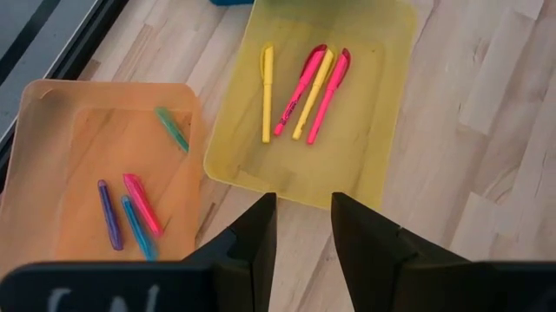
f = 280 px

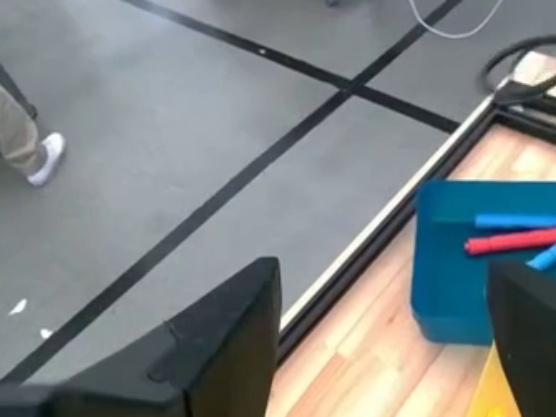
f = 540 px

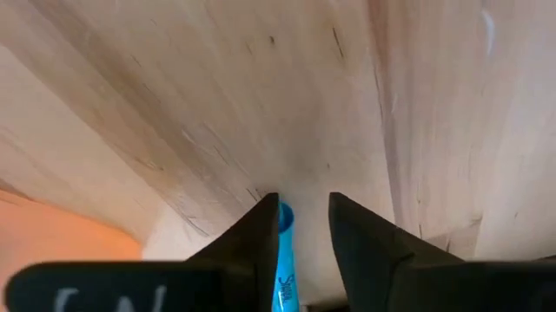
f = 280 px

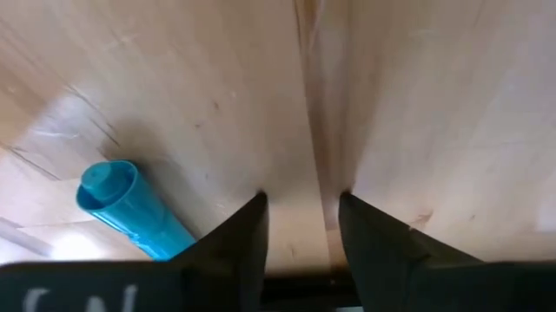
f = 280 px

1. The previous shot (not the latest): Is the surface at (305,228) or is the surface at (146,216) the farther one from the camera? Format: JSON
{"value": "surface at (305,228)"}
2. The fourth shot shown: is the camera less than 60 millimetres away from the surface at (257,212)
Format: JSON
{"value": false}
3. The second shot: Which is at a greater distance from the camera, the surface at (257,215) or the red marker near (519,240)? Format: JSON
{"value": "surface at (257,215)"}
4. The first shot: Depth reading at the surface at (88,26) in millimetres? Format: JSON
{"value_mm": 370}
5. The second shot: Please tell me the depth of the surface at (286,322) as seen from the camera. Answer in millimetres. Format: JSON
{"value_mm": 614}
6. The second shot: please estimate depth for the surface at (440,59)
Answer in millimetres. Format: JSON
{"value_mm": 2316}
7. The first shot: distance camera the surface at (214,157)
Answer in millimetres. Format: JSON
{"value_mm": 320}
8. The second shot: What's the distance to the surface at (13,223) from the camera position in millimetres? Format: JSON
{"value_mm": 2218}
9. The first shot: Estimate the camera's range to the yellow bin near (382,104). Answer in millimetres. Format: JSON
{"value_mm": 372}
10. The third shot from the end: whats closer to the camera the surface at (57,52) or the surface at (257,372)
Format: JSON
{"value": "surface at (257,372)"}
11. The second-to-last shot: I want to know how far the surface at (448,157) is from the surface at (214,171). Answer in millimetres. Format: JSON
{"value_mm": 102}
